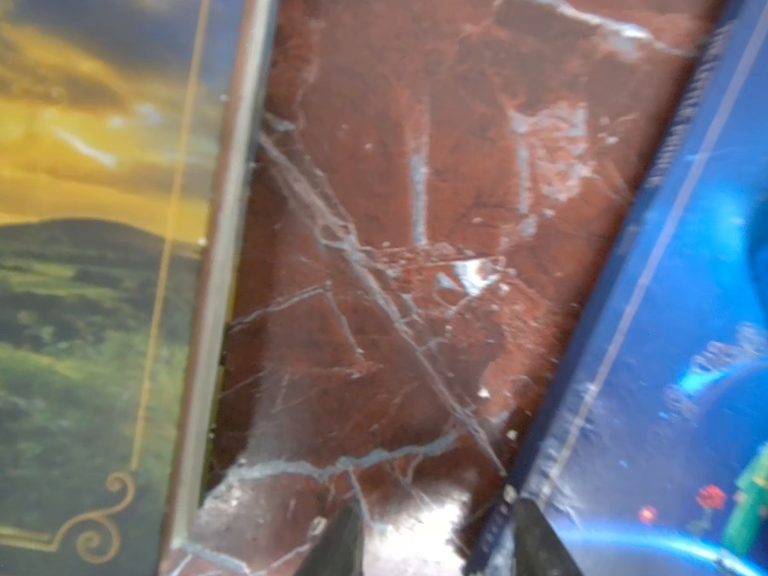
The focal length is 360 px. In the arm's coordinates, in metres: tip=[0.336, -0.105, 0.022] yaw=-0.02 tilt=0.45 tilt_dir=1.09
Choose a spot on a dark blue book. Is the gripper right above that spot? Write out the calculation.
Dark blue book: at (654, 468)
Where the gripper would land: (429, 489)
Gap right in the image ≈ 0.068 m
Gap up in the image ≈ 0.004 m
Image right, in the arm's axes = (cos(yaw), sin(yaw)) = (cos(-0.02), sin(-0.02)) = (1.000, -0.020)
Image up, in the arm's axes = (-sin(yaw), cos(yaw)) = (0.020, 1.000)
Move = gap right × image right + gap up × image up = 0.068 × (1.000, -0.020) + 0.004 × (0.020, 1.000) = (0.068, 0.003) m
Target = tip + move = (0.336, -0.105) + (0.068, 0.003) = (0.404, -0.102) m
Distance to move = √(0.068² + 0.003²) = 0.068 m
Lined up (within 0.02 m)? 0.068 ≥ 0.02, so no
